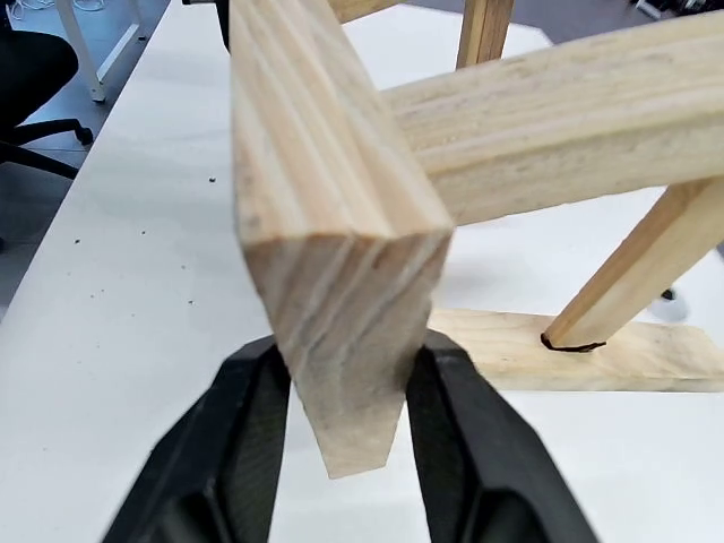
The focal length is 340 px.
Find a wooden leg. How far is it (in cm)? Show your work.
Position in the image: (487, 19)
Opposite edges: (462, 31), (505, 37)
Span in the image = √((505 - 462)² + (37 - 31)²) = 43 px
Physical span ≈ 2.6 cm
Depth = focal length · physical span / span in the image = 340 · 2.6 / 43 = 20.6 cm
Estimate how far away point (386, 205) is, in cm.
5.6
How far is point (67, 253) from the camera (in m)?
0.233
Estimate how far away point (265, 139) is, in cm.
6.1
